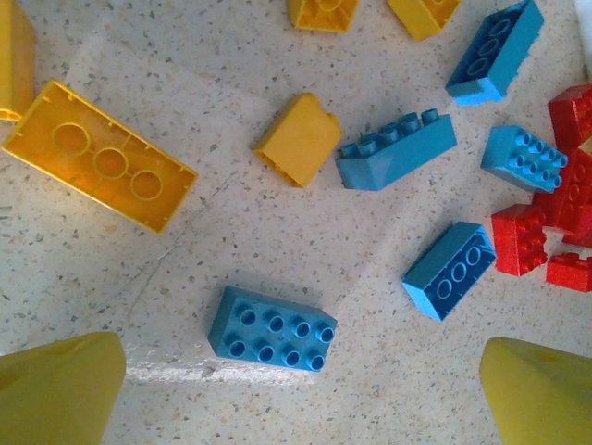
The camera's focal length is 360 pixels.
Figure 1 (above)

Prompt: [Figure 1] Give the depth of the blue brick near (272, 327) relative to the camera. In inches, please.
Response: Estimated at 7.3 inches.

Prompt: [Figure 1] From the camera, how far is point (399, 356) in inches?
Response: Looks like 10.0 inches.

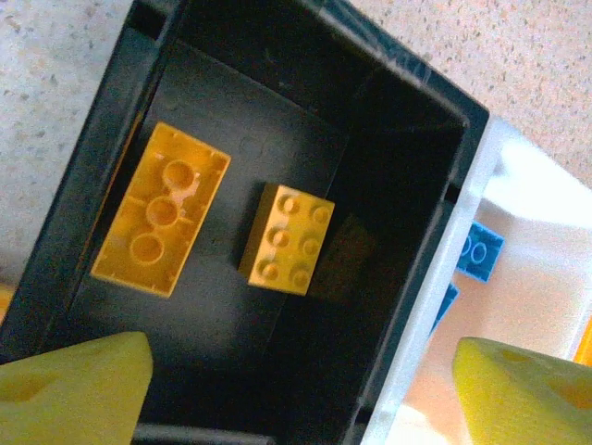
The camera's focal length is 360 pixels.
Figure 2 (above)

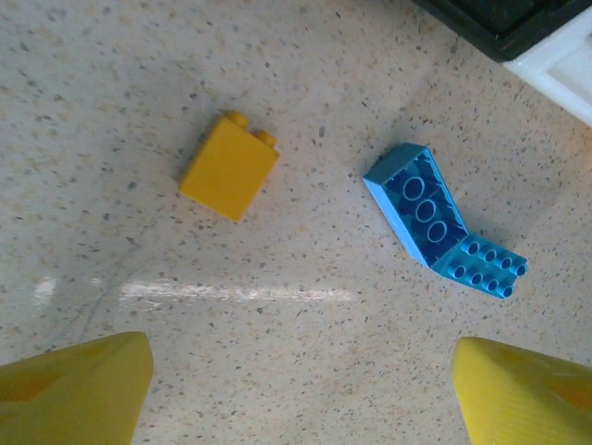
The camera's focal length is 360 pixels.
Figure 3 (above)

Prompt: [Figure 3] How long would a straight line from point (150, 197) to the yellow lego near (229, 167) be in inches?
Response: Looks like 1.6 inches.

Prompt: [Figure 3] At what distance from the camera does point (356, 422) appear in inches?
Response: About 10.5 inches from the camera.

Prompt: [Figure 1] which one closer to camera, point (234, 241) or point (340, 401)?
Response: Closer: point (234, 241)

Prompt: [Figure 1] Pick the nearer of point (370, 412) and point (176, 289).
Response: Point (176, 289) sits closer.

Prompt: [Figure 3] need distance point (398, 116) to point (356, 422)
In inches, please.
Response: Around 8.6 inches, point to point.

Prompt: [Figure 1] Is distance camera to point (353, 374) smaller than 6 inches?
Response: No.

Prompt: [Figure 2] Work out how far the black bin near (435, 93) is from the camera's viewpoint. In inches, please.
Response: The black bin near (435, 93) sits about 4.9 inches away.

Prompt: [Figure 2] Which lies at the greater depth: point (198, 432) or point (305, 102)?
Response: Looks like point (305, 102).

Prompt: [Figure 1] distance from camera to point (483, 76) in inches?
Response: The depth is 8.8 inches.

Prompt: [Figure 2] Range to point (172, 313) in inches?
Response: I'd estimate 6.9 inches.

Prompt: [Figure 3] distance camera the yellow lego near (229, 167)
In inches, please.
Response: It's roughly 6.3 inches from the lens.

